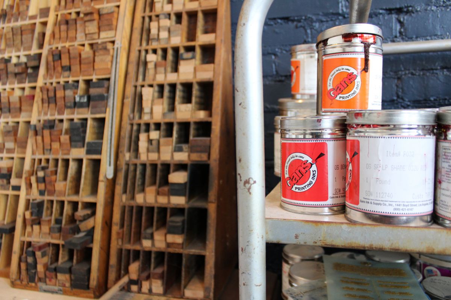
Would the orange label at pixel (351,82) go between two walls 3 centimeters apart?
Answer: No.
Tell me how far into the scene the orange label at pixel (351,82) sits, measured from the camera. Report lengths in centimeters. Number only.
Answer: 48.5
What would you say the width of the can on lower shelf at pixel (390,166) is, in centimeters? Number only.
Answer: 8.4
